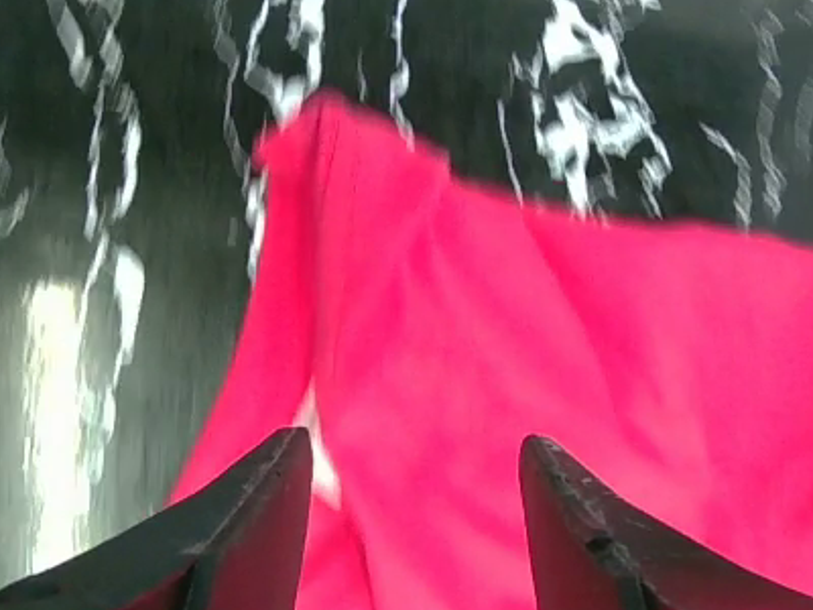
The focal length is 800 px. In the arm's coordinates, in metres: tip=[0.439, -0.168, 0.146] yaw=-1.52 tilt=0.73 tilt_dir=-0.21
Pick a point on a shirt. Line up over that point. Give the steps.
Shirt: pixel (688, 389)
Spot straight below the gripper: (337, 354)
Error right in the picture ≈ 0.134 m
Error up in the picture ≈ -0.017 m
Picture right, in the arm's axes = (cos(yaw), sin(yaw)) = (cos(-1.52), sin(-1.52)) = (0.051, -0.999)
Picture up, in the arm's axes = (-sin(yaw), cos(yaw)) = (0.999, 0.051)
Move = error right × picture right + error up × picture up = 0.134 × (0.051, -0.999) + (-0.017) × (0.999, 0.051) = (-0.010, -0.135) m
New position = tip + move = (0.439, -0.168) + (-0.010, -0.135) = (0.429, -0.303) m
Length of the move = √((-0.010)² + (-0.135)²) = 0.135 m
Already lined up (within 0.02 m)? 0.135 ≥ 0.02, so no
